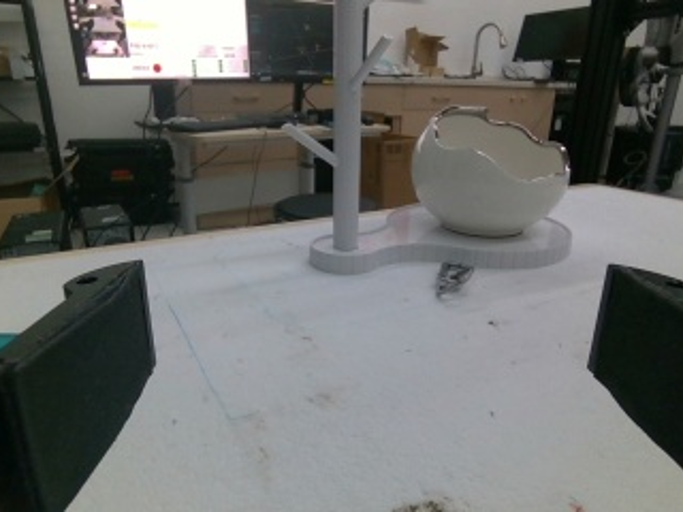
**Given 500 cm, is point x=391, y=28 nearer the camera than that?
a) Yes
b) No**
a)

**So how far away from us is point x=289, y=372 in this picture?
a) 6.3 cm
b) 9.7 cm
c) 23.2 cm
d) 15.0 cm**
c)

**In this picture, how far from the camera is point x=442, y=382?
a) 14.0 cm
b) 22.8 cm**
b)

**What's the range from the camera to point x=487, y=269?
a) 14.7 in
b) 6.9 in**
a)

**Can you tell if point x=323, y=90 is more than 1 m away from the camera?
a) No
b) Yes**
b)

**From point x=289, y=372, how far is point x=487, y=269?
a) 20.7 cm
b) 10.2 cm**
a)

